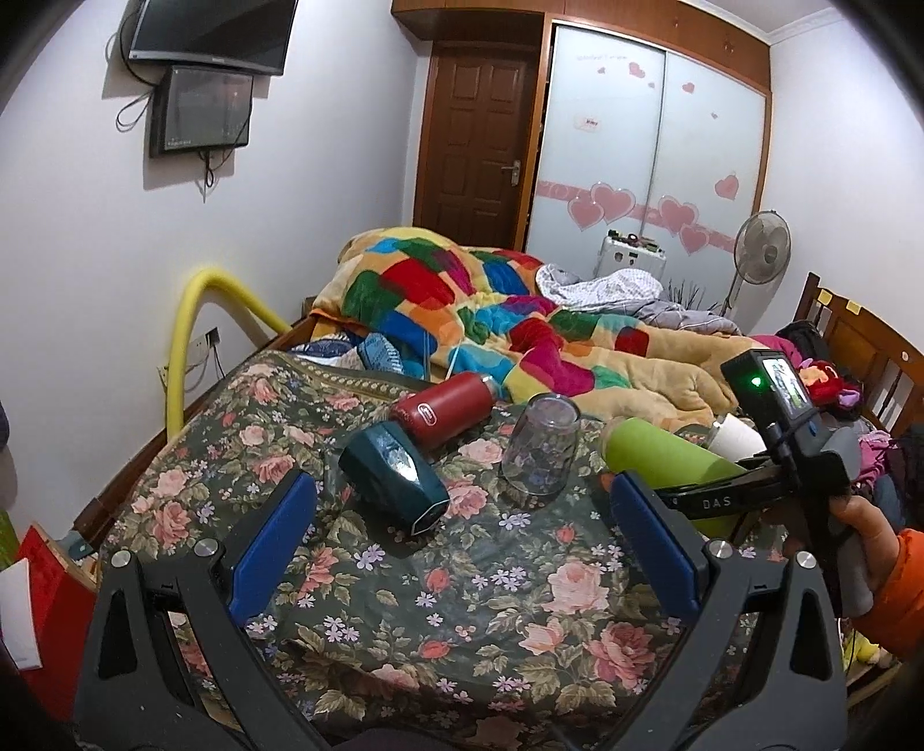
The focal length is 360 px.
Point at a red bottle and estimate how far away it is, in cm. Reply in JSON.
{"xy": [434, 415], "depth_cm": 36.1}
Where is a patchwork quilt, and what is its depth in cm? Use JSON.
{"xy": [466, 308], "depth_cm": 86.9}
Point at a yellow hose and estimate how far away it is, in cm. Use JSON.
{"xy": [213, 277], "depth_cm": 101.4}
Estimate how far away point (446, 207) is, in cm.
271.6
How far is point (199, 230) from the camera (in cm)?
92.2
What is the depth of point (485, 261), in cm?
109.6
